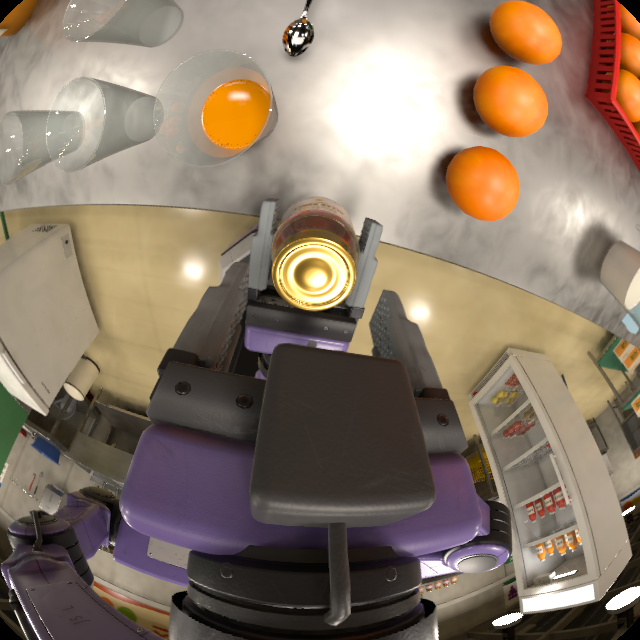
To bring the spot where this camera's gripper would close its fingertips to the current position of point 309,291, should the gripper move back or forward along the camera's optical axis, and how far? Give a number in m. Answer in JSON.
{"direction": "forward", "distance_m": 0.025}

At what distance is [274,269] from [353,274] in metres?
0.052

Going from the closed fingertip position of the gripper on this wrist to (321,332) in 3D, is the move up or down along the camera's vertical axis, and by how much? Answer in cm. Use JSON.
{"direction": "down", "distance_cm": 2.6}

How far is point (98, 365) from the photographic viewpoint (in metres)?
1.873

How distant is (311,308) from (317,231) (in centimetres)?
5.6

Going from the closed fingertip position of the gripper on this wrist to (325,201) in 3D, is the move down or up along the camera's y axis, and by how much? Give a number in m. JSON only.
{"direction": "up", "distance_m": 0.087}

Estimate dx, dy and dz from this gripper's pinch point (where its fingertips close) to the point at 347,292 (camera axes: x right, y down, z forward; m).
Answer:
(0.023, -0.004, 0.024)

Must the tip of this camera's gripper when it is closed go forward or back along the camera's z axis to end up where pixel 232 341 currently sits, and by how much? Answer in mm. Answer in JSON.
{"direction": "back", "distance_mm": 32}

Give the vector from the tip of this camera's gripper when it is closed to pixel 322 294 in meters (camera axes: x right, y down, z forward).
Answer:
(0.006, -0.003, 0.027)

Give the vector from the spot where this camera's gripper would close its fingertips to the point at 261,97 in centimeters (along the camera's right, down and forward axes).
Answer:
(-4.4, -16.7, 0.0)

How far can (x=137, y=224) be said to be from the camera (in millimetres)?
1110

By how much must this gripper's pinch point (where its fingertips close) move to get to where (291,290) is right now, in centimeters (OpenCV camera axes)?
(-1.6, -0.6, 2.4)

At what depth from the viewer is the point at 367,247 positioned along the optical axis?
7.89 inches

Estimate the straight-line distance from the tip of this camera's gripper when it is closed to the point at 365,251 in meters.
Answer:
0.072

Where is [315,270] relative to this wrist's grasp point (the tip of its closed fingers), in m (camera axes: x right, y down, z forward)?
(0.001, -0.018, 0.014)

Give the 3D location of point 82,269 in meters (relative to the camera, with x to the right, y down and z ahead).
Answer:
(-1.611, -0.343, 1.248)

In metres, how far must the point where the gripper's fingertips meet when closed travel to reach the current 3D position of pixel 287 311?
0.065

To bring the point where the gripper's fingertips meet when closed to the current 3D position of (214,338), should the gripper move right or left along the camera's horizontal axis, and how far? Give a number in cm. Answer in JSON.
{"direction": "left", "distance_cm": 3.6}

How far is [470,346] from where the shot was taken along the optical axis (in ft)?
5.443

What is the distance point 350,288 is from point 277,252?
0.055m
